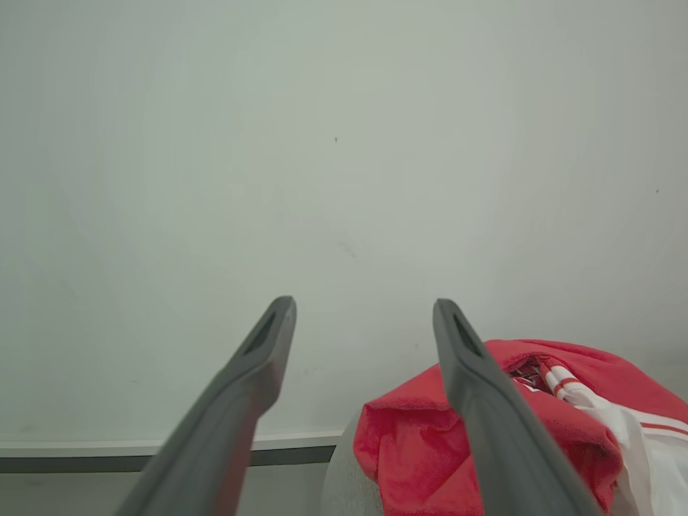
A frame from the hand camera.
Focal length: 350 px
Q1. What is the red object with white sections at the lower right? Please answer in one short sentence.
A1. It appears to be a crumpled piece of fabric, probably a garment.

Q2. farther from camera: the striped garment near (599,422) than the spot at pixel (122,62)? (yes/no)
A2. no

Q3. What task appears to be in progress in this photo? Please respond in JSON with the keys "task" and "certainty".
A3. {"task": "possibly picking up or handling a garment", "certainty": "low"}

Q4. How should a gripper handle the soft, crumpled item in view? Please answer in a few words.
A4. Pinch a raised fold gently.

